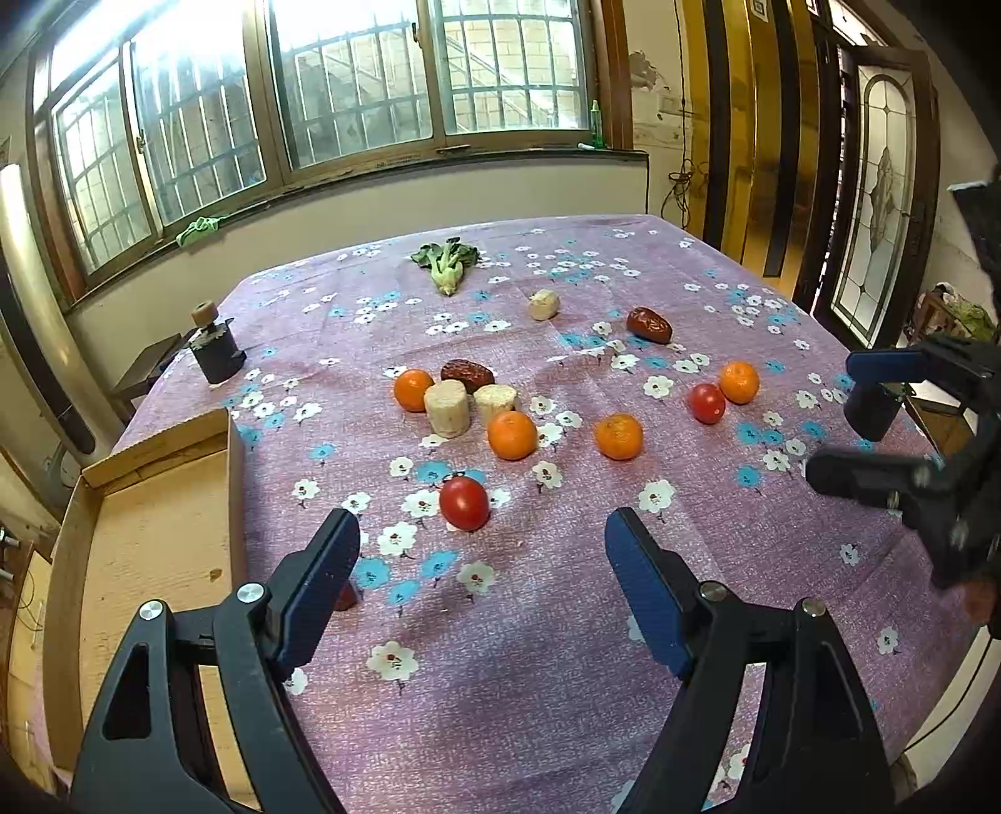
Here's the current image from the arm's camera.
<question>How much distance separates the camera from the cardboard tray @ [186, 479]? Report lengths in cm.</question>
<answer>27.2</answer>
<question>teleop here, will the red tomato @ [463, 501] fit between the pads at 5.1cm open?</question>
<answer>Yep.</answer>
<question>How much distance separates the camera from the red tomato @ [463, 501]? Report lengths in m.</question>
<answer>0.214</answer>
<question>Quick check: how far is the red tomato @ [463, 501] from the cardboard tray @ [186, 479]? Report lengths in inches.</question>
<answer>10.4</answer>
